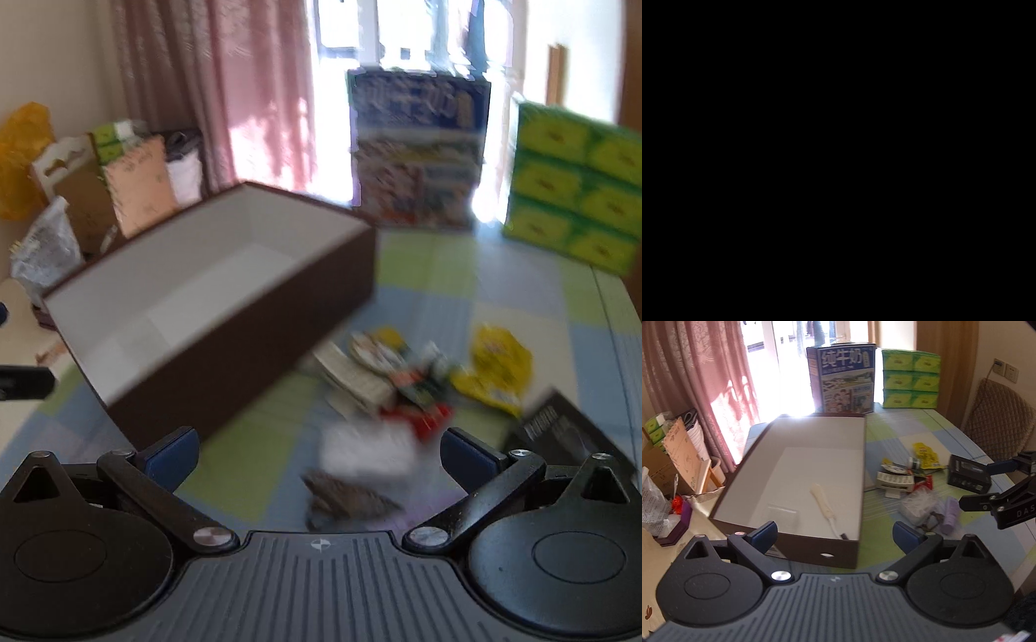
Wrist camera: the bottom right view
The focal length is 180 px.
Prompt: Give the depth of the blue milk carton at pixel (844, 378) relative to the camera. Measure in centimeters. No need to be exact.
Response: It's 54 centimeters away.

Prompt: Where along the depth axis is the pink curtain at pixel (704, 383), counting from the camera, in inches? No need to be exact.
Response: Around 41 inches.

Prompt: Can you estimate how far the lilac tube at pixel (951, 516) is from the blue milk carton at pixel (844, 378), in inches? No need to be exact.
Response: 20 inches or so.

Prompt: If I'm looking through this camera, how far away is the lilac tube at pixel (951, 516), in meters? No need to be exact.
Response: 0.32 meters.

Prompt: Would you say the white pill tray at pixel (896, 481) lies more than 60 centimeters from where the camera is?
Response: Nope

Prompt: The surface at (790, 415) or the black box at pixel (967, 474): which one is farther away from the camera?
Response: The farther one is the surface at (790, 415).

